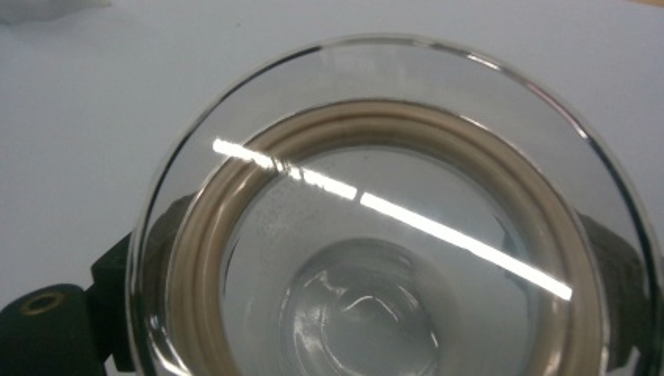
> Find the distance between pixel (x=176, y=52) and the camera.
Options: 244 mm | 143 mm
244 mm
> Is the separation between pixel (x=55, y=104) and the camera under 500 mm?
Options: No | Yes
Yes
> Which of these is closer to the viewer: pixel (x=105, y=138) or pixel (x=166, y=28)?
Options: pixel (x=105, y=138) | pixel (x=166, y=28)
pixel (x=105, y=138)
> Which of these two is further from the camera: pixel (x=572, y=58), pixel (x=80, y=52)?
Options: pixel (x=572, y=58) | pixel (x=80, y=52)
pixel (x=80, y=52)
> How much distance separates the camera from pixel (x=569, y=16)?
Options: 66 mm | 152 mm | 232 mm | 100 mm
232 mm
